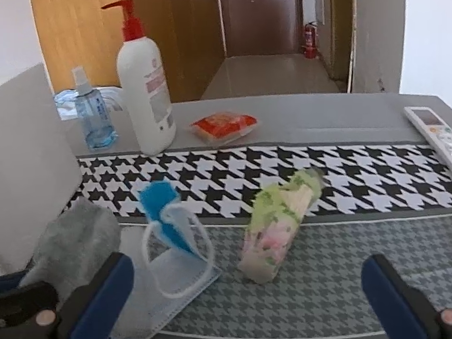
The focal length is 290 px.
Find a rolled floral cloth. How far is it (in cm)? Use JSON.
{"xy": [275, 231], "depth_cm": 19.4}
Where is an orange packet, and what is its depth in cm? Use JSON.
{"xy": [225, 126], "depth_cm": 35.3}
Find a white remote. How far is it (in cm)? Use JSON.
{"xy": [451, 145], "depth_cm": 28.6}
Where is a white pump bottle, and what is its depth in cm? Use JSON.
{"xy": [144, 88], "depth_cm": 31.4}
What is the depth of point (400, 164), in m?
0.298
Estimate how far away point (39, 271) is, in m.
0.125
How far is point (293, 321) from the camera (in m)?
0.174
